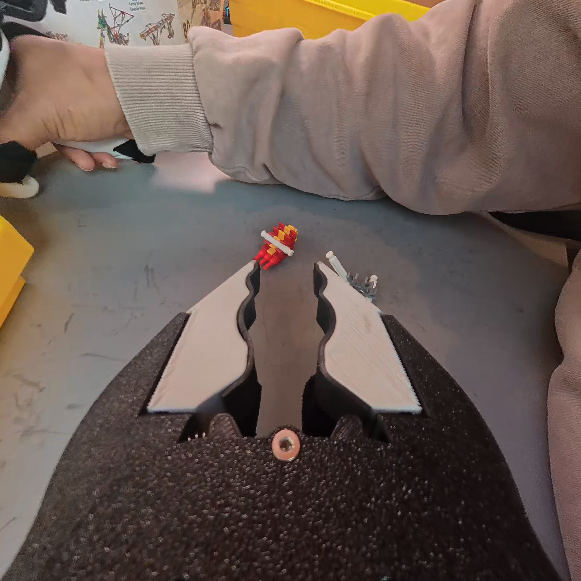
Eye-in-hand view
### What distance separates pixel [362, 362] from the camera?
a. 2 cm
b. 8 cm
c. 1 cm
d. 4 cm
b.

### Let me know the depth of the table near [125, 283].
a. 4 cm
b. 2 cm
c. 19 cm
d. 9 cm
c.

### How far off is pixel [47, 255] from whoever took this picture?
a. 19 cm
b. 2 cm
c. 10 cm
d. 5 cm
a.

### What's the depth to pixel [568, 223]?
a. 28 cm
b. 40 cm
a.

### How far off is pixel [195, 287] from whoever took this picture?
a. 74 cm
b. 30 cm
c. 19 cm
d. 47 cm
c.

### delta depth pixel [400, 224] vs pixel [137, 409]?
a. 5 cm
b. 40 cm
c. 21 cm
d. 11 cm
c.

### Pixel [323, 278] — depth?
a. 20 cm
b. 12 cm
b.

